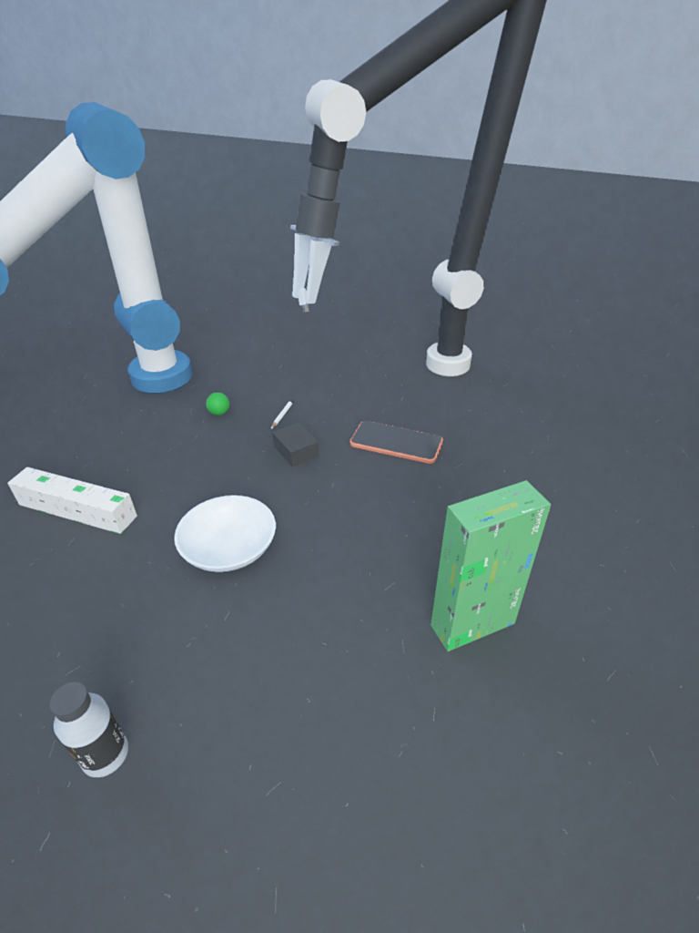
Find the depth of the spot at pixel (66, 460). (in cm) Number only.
91.0
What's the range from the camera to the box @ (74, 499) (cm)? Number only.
77.3
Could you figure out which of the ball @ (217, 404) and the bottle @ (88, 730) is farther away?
ball
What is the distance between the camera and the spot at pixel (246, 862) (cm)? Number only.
48.5
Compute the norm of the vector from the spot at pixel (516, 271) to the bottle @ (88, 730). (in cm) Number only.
143.0
